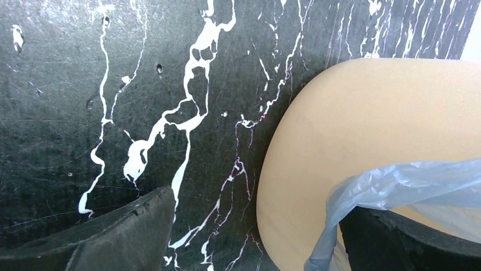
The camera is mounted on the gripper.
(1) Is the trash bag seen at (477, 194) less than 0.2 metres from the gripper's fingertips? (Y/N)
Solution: Y
